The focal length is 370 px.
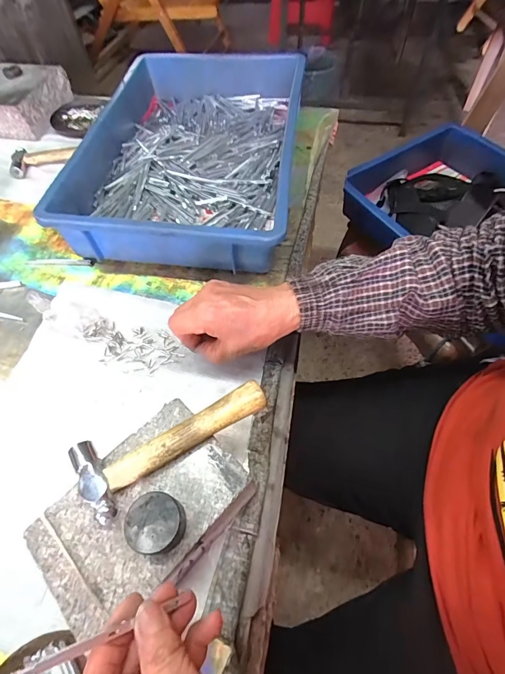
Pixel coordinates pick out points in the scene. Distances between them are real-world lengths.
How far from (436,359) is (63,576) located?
0.58 metres

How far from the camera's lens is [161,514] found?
248 mm

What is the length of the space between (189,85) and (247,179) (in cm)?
29.7

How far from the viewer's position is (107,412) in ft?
1.26

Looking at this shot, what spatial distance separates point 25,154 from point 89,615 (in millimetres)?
655

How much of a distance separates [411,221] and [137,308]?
1.506 ft

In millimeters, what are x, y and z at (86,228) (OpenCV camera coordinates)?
(-190, -124, 417)

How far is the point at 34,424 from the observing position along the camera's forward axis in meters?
0.38

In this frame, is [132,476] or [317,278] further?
[317,278]

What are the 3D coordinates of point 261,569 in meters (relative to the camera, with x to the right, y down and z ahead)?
(0.008, 0.194, 0.305)

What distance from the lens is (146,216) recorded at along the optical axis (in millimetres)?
515

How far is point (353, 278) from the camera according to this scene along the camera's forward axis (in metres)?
0.32

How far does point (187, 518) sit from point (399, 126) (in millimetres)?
1945

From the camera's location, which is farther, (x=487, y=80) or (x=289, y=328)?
(x=487, y=80)

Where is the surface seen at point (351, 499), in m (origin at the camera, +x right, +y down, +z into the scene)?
(0.115, 0.189, 0.427)

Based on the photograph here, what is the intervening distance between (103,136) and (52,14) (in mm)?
1271

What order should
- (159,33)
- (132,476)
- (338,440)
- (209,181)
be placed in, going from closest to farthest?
(132,476), (338,440), (209,181), (159,33)

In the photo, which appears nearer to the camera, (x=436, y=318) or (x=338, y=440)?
(x=436, y=318)

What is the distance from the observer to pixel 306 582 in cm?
75.3

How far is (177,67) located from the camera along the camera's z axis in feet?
2.17

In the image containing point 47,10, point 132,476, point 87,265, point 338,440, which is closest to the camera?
point 132,476

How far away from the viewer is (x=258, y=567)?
30.3cm

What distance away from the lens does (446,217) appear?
613 mm
